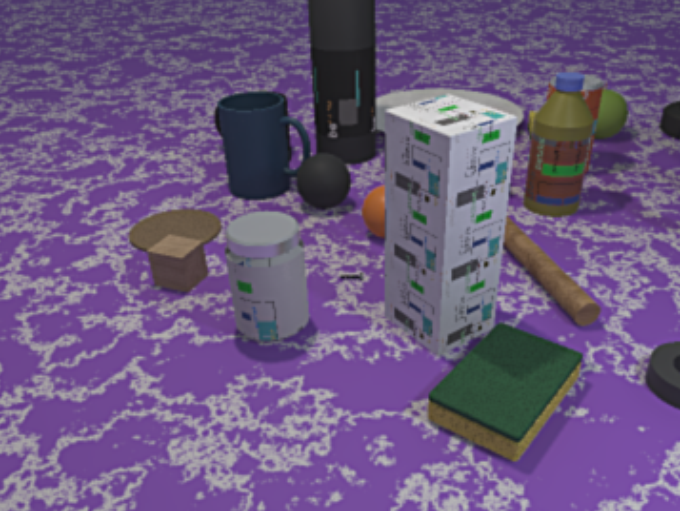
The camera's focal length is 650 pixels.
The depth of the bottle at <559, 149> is 726 mm.
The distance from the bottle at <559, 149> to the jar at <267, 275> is 383 mm.
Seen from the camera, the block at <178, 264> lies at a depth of 636 mm.
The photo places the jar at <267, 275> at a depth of 535 mm.
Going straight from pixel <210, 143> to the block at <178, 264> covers 424 mm.
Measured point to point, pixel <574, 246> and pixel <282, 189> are 365 mm apart.
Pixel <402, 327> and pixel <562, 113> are 318 mm apart.
